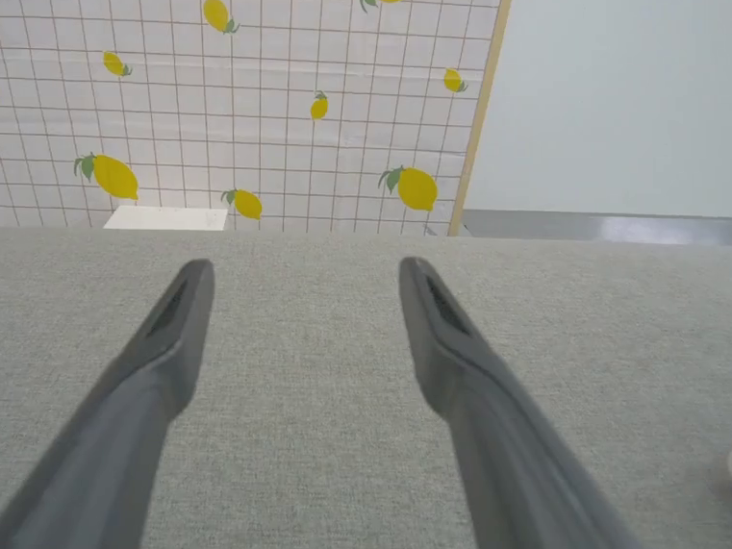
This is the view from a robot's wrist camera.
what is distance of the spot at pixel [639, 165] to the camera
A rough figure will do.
48 inches

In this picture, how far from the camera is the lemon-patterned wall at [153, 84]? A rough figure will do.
30 inches

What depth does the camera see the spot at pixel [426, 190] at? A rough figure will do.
38 inches

